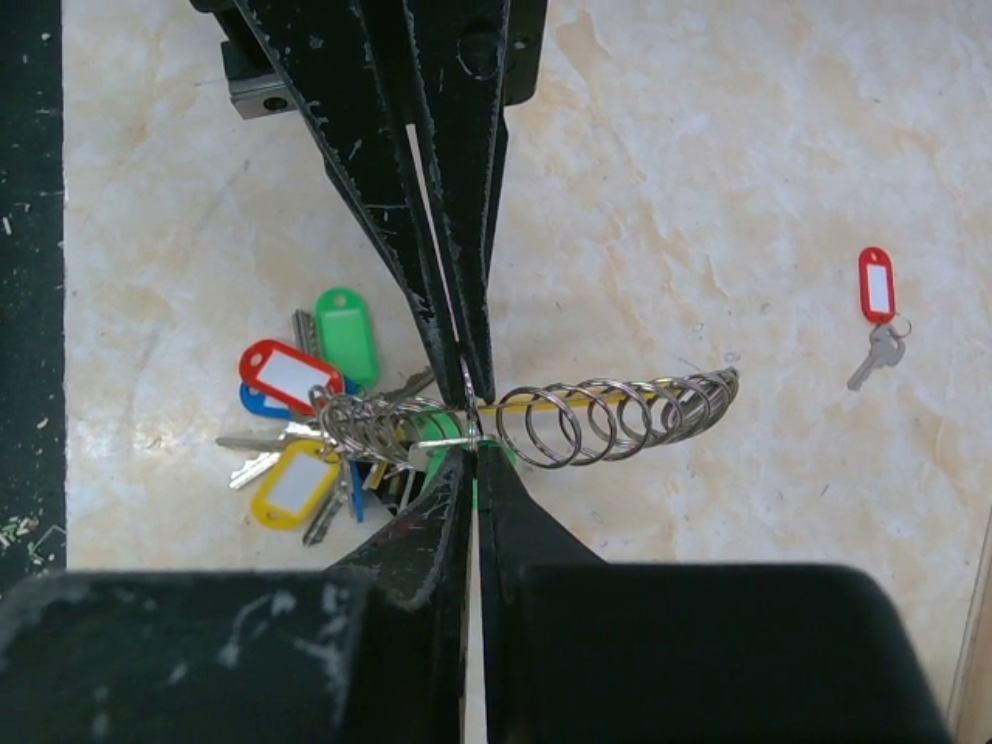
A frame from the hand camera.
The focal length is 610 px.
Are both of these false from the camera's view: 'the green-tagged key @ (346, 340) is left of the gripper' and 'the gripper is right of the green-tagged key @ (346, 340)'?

no

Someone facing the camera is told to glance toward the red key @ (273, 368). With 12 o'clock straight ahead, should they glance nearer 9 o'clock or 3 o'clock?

3 o'clock

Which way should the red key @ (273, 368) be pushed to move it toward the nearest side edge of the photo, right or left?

left

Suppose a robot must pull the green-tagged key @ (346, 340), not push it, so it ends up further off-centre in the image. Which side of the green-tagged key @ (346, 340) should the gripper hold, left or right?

left

